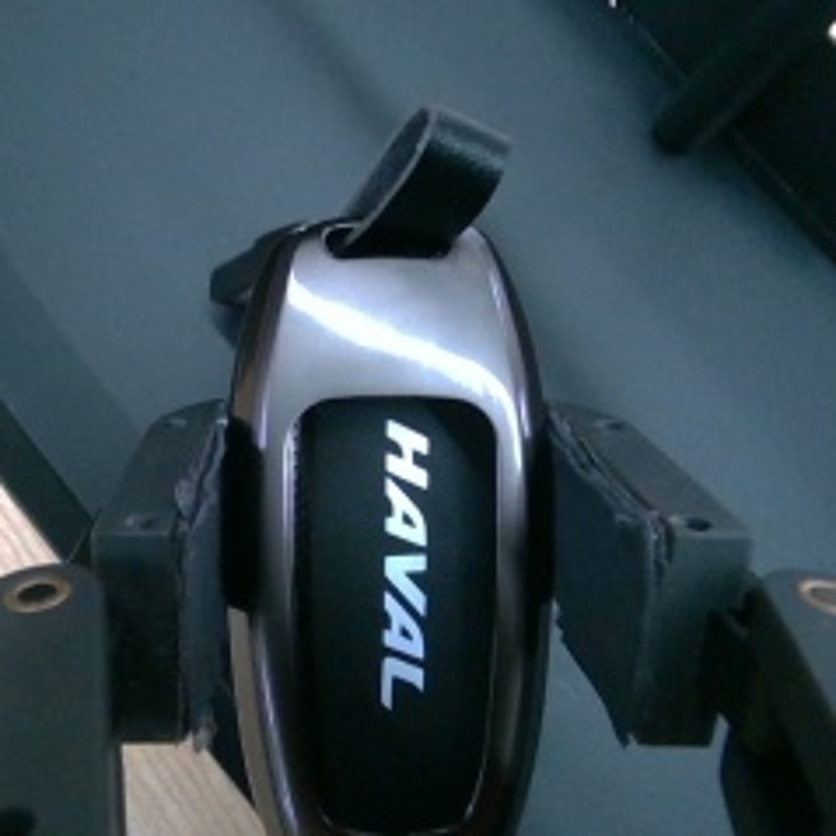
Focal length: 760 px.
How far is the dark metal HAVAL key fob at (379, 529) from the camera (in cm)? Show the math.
True size ≈ 3.4 cm
Opposite edges: (229, 529), (536, 529)
Size in pixels = 536 - 229 = 307 px
Depth = focal length · true size / size in pixels = 760 · 3.4 / 307 = 8.4 cm
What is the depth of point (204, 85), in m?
0.158
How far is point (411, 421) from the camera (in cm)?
8.3
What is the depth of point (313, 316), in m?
0.084
